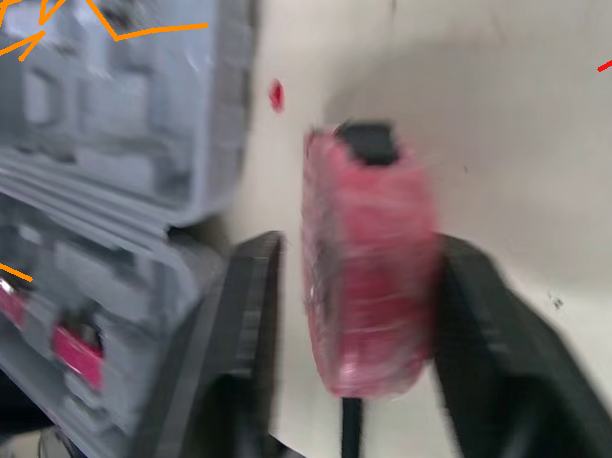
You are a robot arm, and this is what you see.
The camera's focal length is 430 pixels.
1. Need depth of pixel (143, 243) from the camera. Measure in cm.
Approx. 16.3 centimeters.
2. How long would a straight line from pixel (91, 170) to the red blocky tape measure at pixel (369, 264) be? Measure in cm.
Approx. 14.6 centimeters.
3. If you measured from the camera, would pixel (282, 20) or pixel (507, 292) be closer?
Pixel (507, 292).
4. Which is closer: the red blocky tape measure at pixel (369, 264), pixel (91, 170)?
The red blocky tape measure at pixel (369, 264).
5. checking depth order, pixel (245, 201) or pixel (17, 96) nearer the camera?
Pixel (245, 201).
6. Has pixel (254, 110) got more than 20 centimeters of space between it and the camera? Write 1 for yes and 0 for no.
0
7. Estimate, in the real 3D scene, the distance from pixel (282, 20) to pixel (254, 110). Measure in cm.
Approx. 2.9 centimeters.
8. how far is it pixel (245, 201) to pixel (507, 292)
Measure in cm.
Approx. 9.5 centimeters.
